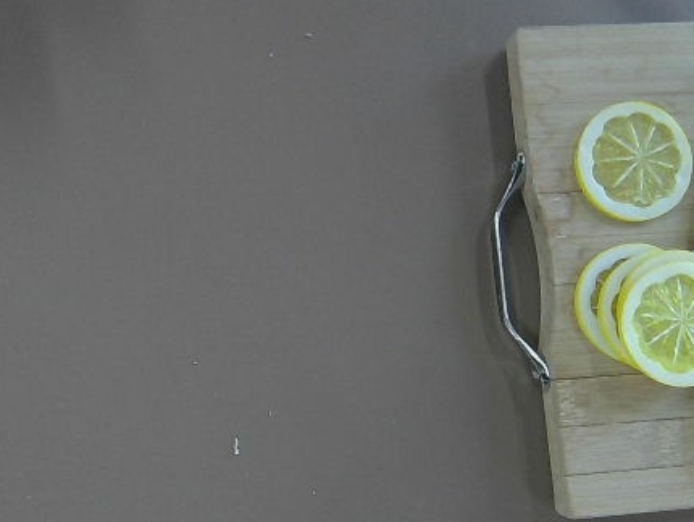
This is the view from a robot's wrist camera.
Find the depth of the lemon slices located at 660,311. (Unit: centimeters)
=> ~35.0 centimeters
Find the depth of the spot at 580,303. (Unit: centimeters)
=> ~35.9 centimeters
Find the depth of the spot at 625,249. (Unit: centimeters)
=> ~36.6 centimeters
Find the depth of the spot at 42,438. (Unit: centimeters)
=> ~34.0 centimeters
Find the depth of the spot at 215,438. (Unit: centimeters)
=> ~34.9 centimeters
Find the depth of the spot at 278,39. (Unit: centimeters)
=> ~38.7 centimeters
